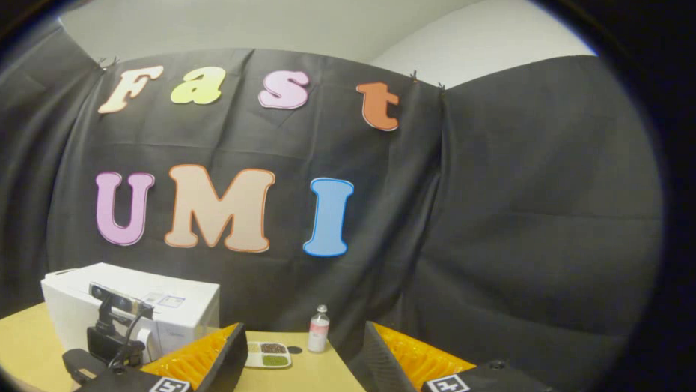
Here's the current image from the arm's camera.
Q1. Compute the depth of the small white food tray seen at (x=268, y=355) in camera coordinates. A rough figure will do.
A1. About 54 cm

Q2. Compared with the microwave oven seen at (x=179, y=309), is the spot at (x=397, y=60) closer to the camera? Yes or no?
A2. No

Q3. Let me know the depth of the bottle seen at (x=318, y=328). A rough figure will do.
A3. About 63 cm

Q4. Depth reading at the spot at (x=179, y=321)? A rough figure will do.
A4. About 29 cm

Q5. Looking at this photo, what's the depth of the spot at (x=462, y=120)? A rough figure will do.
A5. About 93 cm

